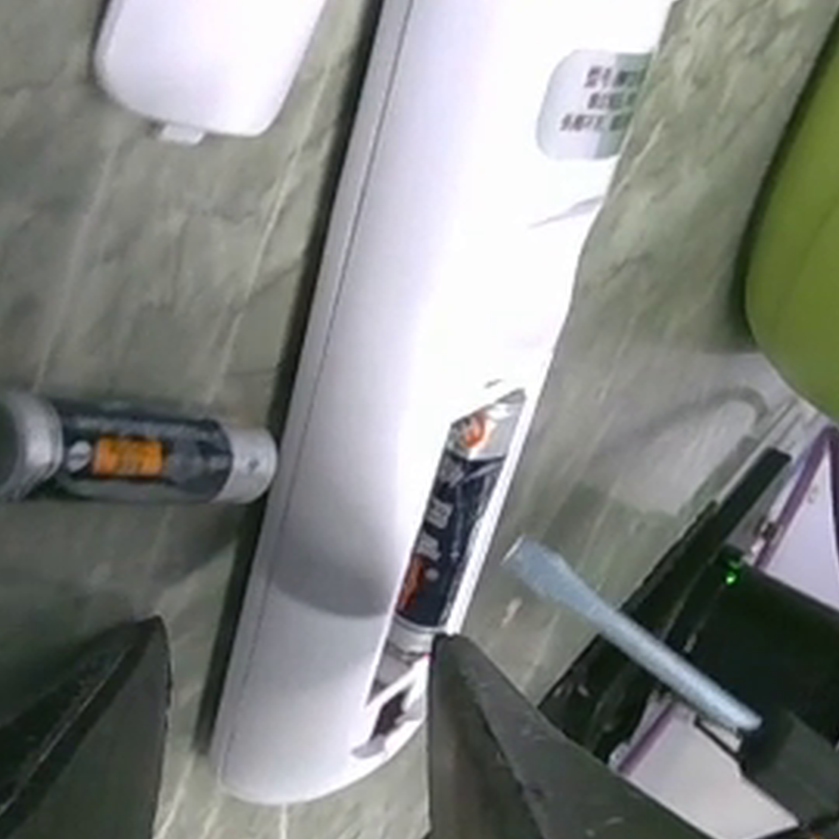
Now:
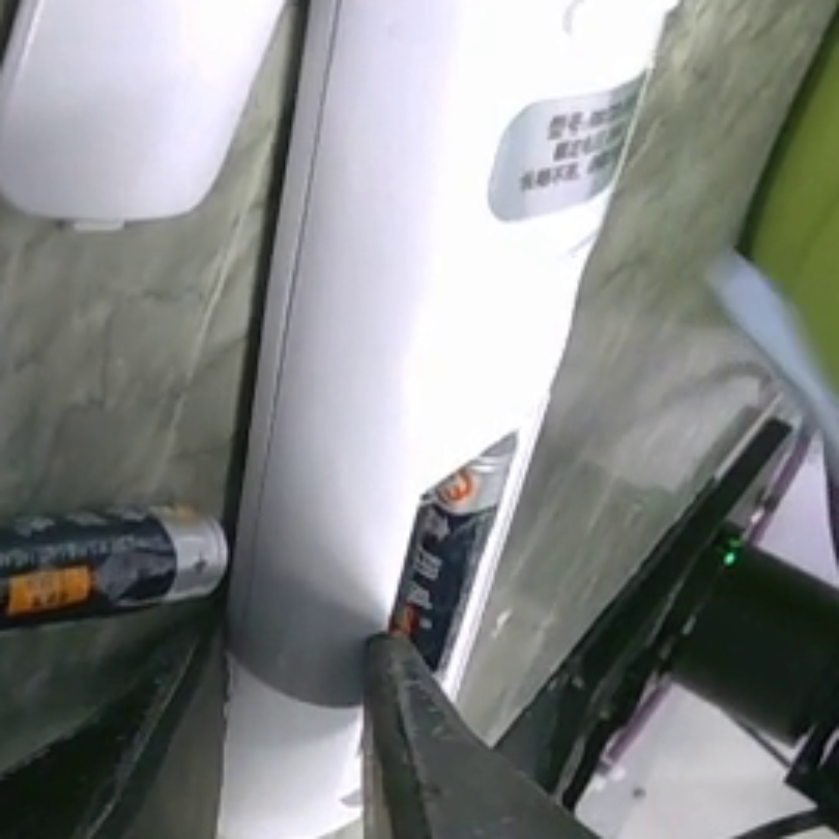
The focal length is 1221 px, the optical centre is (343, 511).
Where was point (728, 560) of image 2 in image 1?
[729, 581]
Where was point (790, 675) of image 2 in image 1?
[791, 694]
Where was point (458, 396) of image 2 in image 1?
[485, 323]
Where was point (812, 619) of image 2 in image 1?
[811, 640]
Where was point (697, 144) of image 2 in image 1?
[698, 150]
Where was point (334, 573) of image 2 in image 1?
[368, 493]
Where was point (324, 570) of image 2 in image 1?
[360, 490]
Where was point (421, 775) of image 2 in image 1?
on the gripper
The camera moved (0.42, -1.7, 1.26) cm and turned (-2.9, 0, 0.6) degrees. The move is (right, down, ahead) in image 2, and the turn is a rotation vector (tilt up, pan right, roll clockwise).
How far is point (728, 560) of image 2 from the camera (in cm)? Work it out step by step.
Match in image 1: (729, 581)
Lens distortion: small
Corrected for the turn = (729, 581) rotated by (2.9, 0, -0.6) degrees = (729, 515)
Parallax in y = 515 - 560 = -45 px
Pixels from centre = 515 - 511 = 4 px
Depth = (focal length * move down - pixels from centre * move ahead) / parallax = (1221 * (-1.7) - 4 * 1.26) / (-45) = (-2075.7 - 5.04) / (-45) = -2080.74 / (-45) = 46.2 cm
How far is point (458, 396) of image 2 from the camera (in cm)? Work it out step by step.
Match in image 1: (485, 323)
Lens distortion: small
Corrected for the turn = (485, 323) rotated by (2.9, 0, -0.6) degrees = (484, 258)
Parallax in y = 258 - 396 = -138 px
Pixels from centre = 258 - 511 = -253 px
Depth = (focal length * move down - pixels from centre * move ahead) / parallax = (1221 * (-1.7) - (-253) * 1.26) / (-138) = (-2075.7 - (-318.78)) / (-138) = -1756.92 / (-138) = 12.7 cm
